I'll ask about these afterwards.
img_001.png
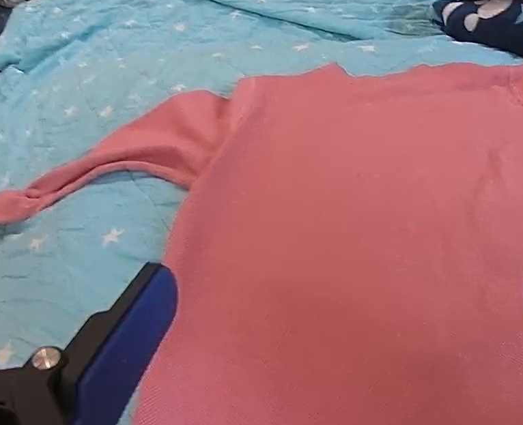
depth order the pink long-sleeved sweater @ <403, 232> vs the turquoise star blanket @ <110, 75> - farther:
the turquoise star blanket
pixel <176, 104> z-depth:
43.5 centimeters
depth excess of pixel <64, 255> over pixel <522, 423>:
16.7 centimeters
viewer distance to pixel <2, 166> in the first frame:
59.8 centimeters
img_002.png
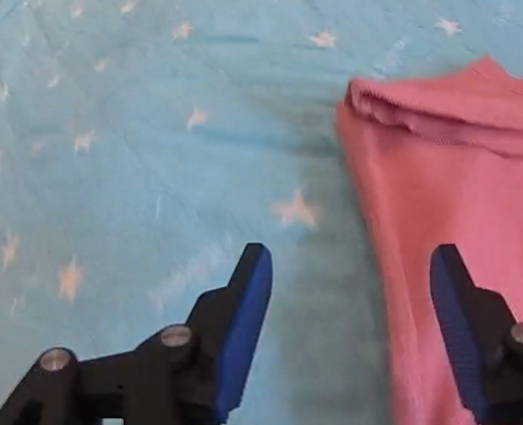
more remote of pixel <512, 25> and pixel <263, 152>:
pixel <512, 25>
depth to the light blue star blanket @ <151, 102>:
31.5 centimeters
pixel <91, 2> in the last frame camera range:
52.1 centimeters
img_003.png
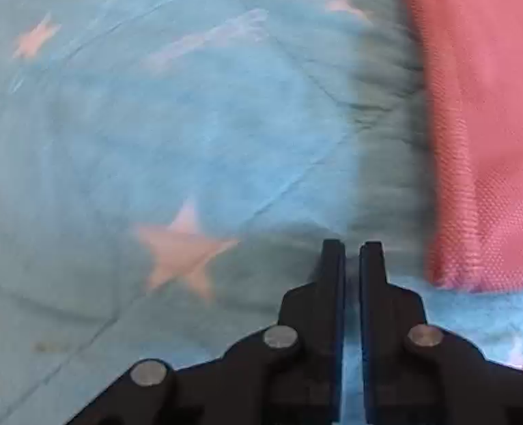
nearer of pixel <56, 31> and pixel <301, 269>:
pixel <301, 269>
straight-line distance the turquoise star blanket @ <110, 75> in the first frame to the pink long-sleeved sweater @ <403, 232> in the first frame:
57.5 centimeters
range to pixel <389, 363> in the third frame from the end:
20.9 centimeters
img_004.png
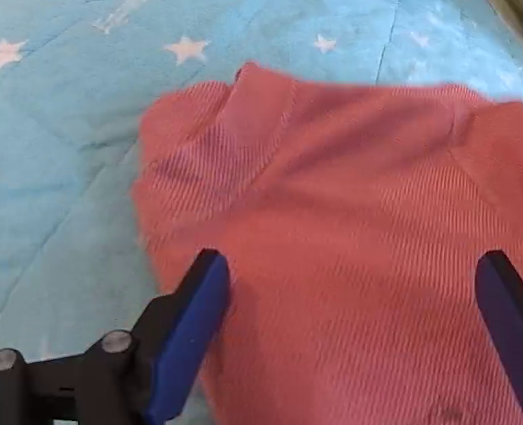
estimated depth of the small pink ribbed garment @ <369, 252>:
14.2 centimeters
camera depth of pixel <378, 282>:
13.6 centimeters
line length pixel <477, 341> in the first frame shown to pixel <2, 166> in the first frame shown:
68.9 centimeters
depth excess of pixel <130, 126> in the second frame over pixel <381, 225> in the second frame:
10.5 centimeters
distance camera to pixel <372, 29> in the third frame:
17.4 centimeters
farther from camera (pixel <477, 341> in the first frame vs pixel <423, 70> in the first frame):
pixel <423, 70> in the first frame
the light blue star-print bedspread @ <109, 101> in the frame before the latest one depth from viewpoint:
14.1 centimeters
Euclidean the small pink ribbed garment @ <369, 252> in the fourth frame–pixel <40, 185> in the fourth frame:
13.8 centimeters
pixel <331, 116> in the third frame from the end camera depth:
27.8 centimeters
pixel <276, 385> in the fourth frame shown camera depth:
11.3 centimeters
